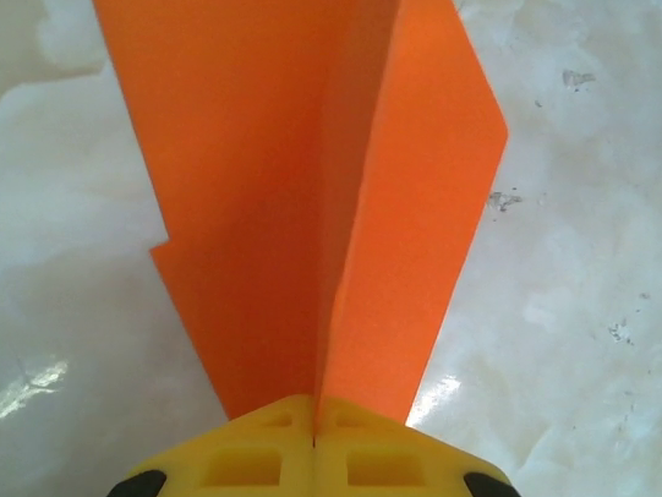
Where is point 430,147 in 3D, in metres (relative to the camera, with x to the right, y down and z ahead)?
(0.026, -0.027, 0.128)

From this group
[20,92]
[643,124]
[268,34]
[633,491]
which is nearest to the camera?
[20,92]

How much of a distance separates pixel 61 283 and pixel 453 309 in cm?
9.0

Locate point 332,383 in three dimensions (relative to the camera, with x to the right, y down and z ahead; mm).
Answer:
(0, 30, 108)

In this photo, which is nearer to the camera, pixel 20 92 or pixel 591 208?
pixel 20 92

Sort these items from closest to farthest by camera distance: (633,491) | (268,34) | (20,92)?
(20,92), (268,34), (633,491)

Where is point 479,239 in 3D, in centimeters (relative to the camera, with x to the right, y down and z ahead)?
(3.9, -0.2, 13.0)

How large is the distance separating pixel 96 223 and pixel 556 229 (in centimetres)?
12.1

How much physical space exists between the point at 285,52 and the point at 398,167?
40 mm

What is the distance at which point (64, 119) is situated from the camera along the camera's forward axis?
0.095m

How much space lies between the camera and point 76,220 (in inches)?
3.69

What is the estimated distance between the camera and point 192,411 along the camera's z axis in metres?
0.097

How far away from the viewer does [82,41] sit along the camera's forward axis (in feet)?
0.323

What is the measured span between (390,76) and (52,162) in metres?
0.084

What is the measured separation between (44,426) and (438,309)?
0.090 meters

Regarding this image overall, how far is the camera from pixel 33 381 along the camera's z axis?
0.087m

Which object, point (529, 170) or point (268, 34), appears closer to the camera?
point (268, 34)

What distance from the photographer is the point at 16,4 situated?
0.310 feet

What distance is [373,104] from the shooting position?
124 mm

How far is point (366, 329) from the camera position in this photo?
114 mm

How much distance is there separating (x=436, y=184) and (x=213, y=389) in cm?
7.5

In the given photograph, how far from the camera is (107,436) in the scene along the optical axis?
3.57 inches

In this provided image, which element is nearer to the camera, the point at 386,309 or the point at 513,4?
the point at 386,309
